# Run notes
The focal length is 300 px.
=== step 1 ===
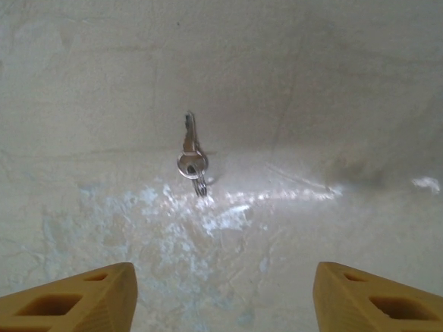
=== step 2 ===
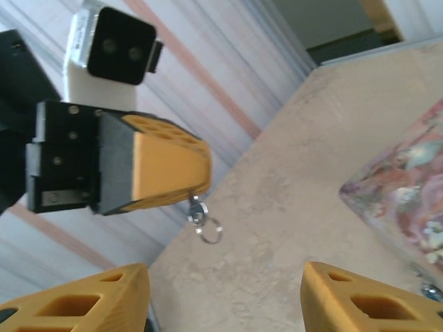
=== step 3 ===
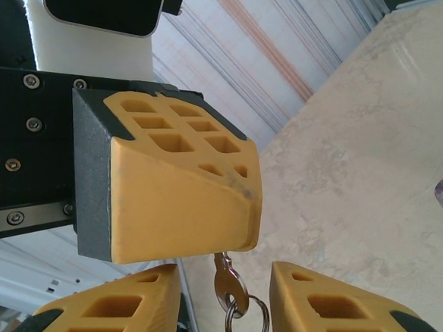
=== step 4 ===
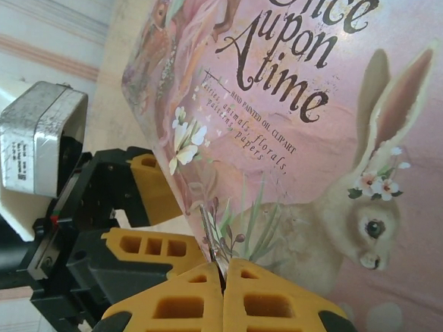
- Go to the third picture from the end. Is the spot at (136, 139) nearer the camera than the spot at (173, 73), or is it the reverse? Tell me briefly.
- The spot at (136, 139), I think.
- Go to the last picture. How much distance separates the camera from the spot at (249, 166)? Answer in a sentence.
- Its depth is about 11.2 cm.
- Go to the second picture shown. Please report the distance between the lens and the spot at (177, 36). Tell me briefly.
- 73.3 cm, roughly.
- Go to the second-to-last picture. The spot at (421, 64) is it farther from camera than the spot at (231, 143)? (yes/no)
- Yes
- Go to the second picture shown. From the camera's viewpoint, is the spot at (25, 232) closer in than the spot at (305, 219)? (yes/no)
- No
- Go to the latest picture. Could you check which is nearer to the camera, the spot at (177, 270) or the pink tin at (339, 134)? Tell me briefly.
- Going with the pink tin at (339, 134).
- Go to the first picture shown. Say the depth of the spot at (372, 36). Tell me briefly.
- Approximately 10.4 cm.
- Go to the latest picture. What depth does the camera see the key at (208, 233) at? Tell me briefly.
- Close to 12.2 cm.
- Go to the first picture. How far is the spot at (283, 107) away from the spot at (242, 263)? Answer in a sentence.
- They're about 8.2 cm apart.
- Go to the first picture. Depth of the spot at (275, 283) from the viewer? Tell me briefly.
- Estimated at 15.2 cm.
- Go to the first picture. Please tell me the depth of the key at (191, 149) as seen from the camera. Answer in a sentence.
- I'd say 14.1 cm.
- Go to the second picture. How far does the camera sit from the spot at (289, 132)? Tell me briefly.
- Close to 68.7 cm.
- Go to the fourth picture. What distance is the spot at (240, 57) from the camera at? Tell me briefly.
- Maybe 12.6 cm.
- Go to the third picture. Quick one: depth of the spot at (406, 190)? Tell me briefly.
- Approximately 35.1 cm.
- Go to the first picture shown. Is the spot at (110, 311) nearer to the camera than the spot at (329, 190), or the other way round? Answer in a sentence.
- The spot at (110, 311) is closer.
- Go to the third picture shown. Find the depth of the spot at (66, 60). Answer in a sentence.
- I'd say 11.6 cm.
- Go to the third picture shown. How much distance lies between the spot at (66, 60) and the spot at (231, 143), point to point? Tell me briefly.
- Roughly 7.4 cm.
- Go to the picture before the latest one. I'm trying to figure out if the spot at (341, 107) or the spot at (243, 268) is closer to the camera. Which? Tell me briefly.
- the spot at (243, 268)
